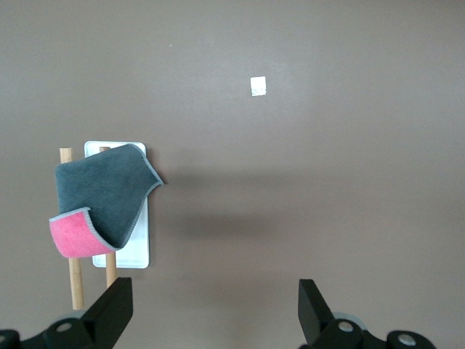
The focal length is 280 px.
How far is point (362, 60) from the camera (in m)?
0.48
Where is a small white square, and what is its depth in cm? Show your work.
Position in the image: (258, 86)
Edges: (257, 77), (259, 95)
Apparent size = sqrt((259 - 257)^2 + (95 - 77)^2) = 18 px
Actual size ≈ 3.0 cm
Depth = focal length * actual size / apparent size = 280 * 3.0 / 18 = 46.7 cm
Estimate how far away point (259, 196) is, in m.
0.52
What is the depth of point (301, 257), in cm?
54.8
